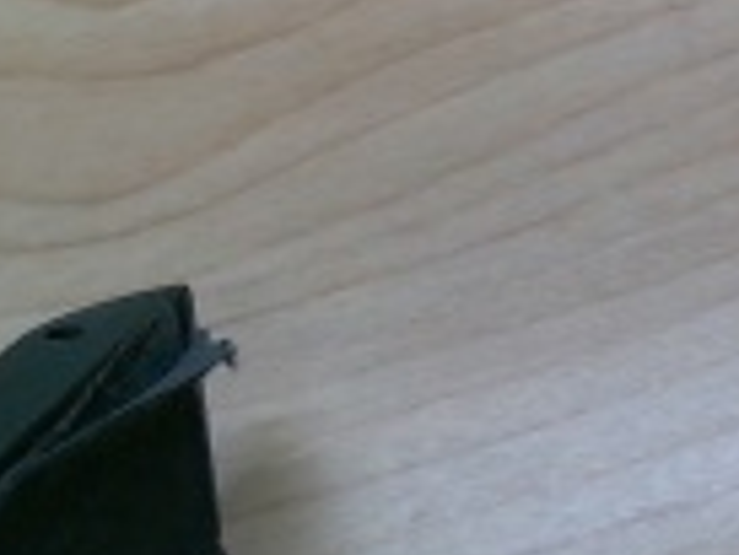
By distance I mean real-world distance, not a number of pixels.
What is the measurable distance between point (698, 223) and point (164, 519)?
0.06 meters

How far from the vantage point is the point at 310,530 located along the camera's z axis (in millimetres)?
104

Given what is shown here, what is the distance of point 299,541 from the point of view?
0.10 meters

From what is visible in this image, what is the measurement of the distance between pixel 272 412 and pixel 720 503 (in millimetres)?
41

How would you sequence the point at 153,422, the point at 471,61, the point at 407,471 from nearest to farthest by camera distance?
1. the point at 153,422
2. the point at 407,471
3. the point at 471,61

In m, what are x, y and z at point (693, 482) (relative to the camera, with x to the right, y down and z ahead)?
(0.028, 0.018, 0.099)

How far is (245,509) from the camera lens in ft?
0.35

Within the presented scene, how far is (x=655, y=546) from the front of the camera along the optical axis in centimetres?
9.7

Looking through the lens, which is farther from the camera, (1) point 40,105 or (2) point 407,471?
(1) point 40,105

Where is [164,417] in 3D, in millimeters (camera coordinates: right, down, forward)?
(-14, 10, 85)

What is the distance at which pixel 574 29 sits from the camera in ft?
0.41

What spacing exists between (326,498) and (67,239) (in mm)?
39

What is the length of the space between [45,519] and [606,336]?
5.4 cm

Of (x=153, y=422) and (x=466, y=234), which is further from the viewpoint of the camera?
(x=466, y=234)

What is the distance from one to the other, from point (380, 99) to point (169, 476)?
0.05 m

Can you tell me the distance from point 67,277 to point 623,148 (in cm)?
5.6

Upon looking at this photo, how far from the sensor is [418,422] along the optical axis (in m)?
0.11

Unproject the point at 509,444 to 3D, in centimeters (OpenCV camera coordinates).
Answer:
(1.3, 1.5, 10.4)

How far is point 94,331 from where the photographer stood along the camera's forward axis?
8.6 cm

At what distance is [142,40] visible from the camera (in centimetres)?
13.4

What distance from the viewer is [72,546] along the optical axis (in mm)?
75

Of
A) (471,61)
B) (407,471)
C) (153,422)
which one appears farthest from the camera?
(471,61)
